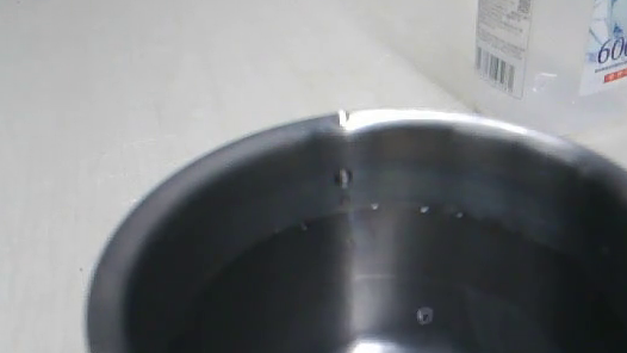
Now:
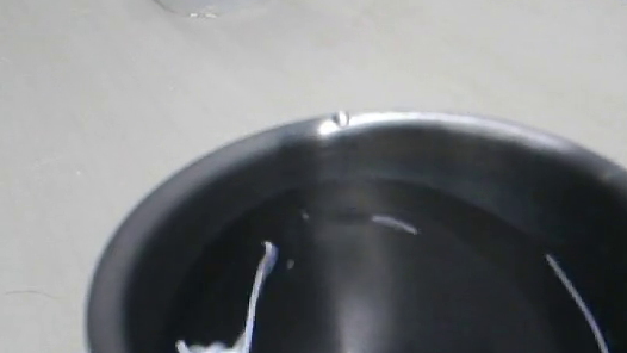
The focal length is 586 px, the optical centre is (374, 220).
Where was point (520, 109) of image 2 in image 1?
out of view
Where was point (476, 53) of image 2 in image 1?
out of view
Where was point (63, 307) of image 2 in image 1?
out of view
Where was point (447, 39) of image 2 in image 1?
out of view
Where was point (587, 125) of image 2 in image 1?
out of view
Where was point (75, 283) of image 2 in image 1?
out of view
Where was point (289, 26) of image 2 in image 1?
out of view
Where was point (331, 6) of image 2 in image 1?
out of view
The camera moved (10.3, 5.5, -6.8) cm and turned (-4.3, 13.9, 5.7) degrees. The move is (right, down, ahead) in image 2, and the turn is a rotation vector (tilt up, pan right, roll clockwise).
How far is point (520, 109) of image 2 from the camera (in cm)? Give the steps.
Match in image 1: out of view, so can't triangulate
Depth ≈ 27.8 cm
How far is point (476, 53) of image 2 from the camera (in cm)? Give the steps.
Match in image 1: out of view, so can't triangulate
Depth ≈ 32.0 cm
